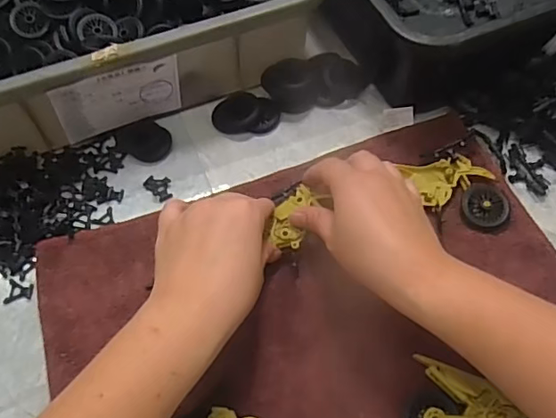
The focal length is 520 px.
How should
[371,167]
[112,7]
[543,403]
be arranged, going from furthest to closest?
[112,7] > [371,167] > [543,403]

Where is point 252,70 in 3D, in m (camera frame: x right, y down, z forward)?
(-0.023, -0.125, 0.478)

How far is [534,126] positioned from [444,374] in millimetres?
242

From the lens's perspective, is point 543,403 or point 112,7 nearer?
point 543,403

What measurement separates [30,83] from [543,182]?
420 mm

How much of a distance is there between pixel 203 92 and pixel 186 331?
266 millimetres

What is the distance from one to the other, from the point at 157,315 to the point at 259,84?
0.268 m

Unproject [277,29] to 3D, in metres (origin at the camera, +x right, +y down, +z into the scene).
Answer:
(-0.001, -0.158, 0.466)

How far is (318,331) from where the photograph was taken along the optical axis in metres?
0.387

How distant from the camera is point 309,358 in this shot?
14.90 inches

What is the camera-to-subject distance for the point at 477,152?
1.507ft

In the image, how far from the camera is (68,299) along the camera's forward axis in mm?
397

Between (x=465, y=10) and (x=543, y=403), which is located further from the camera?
(x=465, y=10)

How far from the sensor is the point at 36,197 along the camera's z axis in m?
0.439

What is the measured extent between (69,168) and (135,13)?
0.571 feet

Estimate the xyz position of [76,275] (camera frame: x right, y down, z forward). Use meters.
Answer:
(-0.159, 0.053, 0.408)

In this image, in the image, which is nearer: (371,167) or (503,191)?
(371,167)

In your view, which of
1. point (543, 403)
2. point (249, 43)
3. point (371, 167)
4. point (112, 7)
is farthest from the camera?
point (112, 7)

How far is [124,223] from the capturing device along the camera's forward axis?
43.3cm

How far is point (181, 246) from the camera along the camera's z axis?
0.325 meters

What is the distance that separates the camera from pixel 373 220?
335 mm

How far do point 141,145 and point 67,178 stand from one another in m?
0.071

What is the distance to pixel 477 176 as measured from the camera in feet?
1.449
